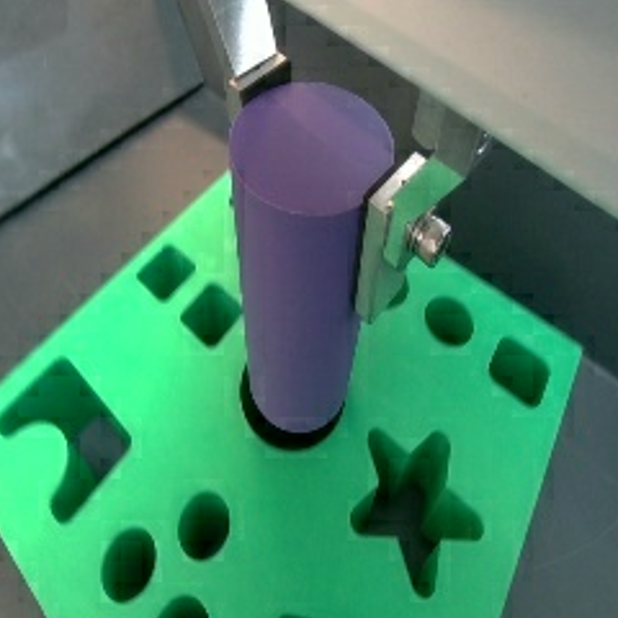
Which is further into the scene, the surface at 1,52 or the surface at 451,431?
The surface at 1,52

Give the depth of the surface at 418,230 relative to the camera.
11 cm

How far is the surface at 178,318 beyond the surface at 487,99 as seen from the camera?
15 cm

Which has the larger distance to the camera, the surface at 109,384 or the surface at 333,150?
The surface at 109,384

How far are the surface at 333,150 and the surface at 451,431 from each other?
12 cm

